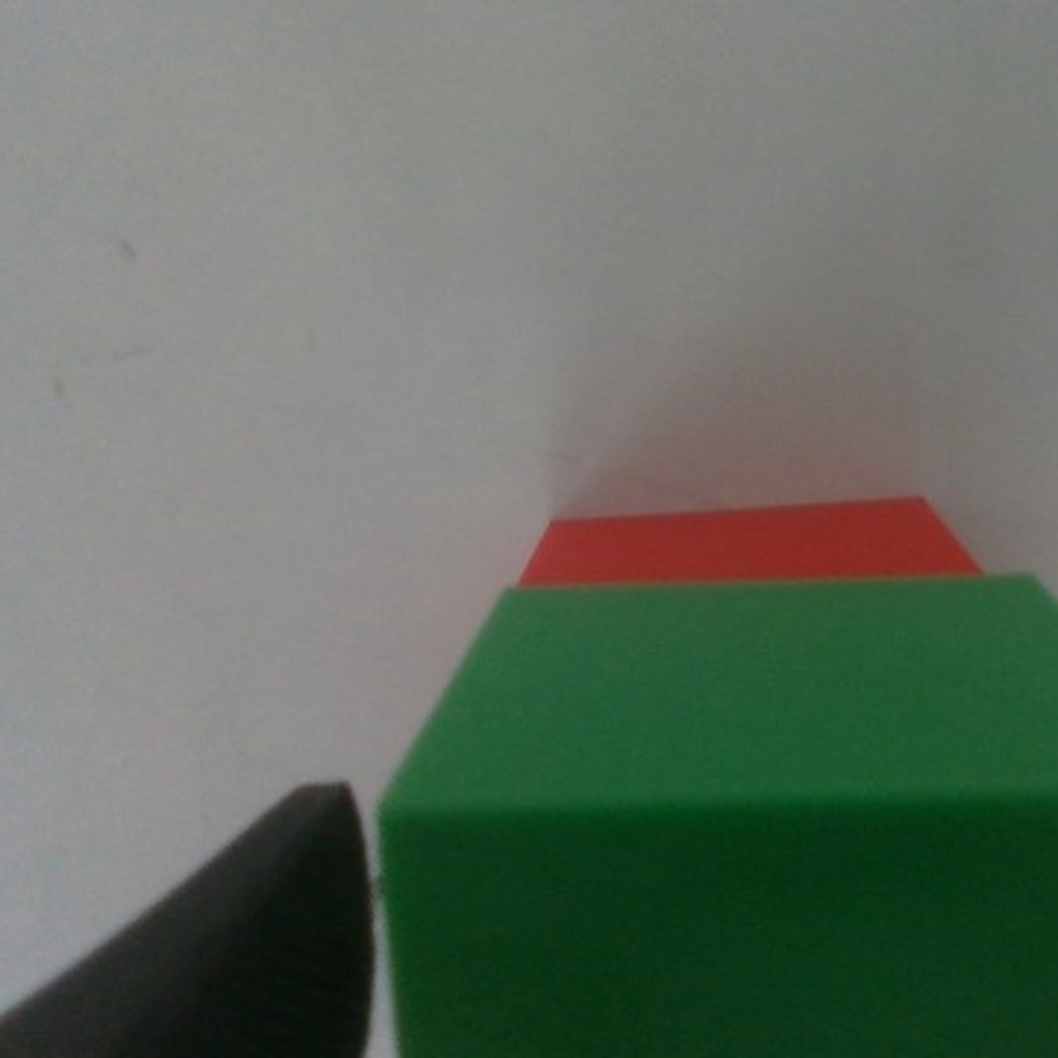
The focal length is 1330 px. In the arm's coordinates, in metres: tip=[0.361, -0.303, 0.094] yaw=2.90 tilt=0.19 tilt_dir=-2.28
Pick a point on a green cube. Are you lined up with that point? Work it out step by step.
Green cube: pixel (800, 818)
Going straight down, the gripper lands at: (763, 876)
Offset right in the image ≈ 0.000 m
Offset up in the image ≈ 0.017 m
Image right, in the arm's axes = (cos(yaw), sin(yaw)) = (cos(2.90), sin(2.90)) = (-0.971, 0.239)
Image up, in the arm's axes = (-sin(yaw), cos(yaw)) = (-0.239, -0.971)
Move = offset right × image right + offset up × image up = 0.000 × (-0.971, 0.239) + 0.017 × (-0.239, -0.971) = (-0.004, -0.017) m
Target = tip + move = (0.361, -0.303) + (-0.004, -0.017) = (0.357, -0.320) m
Length of the move = √((-0.004)² + (-0.017)²) = 0.017 m
Lined up (within 0.02 m)? 0.017 < 0.02, so yes
